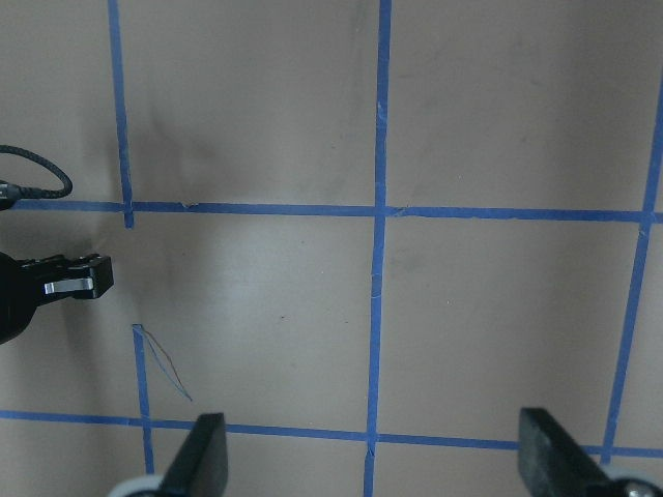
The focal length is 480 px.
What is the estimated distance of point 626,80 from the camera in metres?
0.405

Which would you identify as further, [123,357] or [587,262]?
[123,357]

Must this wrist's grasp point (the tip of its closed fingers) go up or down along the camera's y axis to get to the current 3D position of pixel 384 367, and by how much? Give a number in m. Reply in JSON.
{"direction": "down", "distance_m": 0.064}

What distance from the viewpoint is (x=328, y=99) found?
43.0cm

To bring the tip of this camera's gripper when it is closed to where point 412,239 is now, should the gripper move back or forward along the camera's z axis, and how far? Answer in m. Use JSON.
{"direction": "forward", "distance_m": 0.294}

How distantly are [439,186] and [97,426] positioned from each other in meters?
0.452

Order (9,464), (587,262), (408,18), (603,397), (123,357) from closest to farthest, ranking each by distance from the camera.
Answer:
1. (408,18)
2. (587,262)
3. (603,397)
4. (123,357)
5. (9,464)

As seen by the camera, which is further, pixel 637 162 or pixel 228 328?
pixel 228 328

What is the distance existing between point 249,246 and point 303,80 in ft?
0.540

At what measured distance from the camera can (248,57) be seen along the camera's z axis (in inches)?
16.84

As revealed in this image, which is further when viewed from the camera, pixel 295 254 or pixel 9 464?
pixel 9 464

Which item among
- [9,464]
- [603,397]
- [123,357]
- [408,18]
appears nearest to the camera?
[408,18]

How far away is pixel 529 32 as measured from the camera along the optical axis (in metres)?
0.403

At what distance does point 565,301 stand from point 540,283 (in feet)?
0.100

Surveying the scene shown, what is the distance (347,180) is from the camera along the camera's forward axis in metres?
0.446

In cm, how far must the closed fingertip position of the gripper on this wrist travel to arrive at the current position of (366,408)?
35.7

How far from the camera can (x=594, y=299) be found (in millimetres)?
452

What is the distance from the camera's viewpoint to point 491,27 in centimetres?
40.5

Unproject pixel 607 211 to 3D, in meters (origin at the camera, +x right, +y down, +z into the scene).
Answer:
(0.244, -0.030, 0.432)

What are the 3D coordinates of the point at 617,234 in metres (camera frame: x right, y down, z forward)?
(0.256, -0.010, 0.436)

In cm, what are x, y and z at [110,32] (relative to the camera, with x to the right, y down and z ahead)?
(-20.6, -19.3, 43.3)

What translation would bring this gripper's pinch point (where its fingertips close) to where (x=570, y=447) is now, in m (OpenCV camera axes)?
(0.047, -0.009, -0.041)

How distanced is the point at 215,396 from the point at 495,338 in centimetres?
29.6

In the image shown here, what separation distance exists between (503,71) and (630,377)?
318 millimetres

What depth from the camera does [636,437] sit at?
1.578 feet

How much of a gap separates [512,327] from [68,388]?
0.475 meters

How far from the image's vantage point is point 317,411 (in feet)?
1.657
